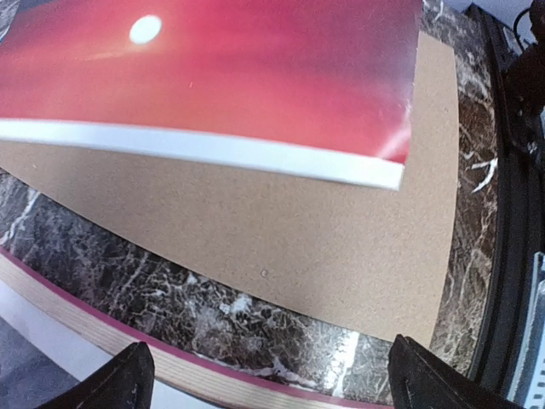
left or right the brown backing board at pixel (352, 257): right
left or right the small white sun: left
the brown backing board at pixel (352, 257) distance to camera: 0.166 meters
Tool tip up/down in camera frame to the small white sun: up
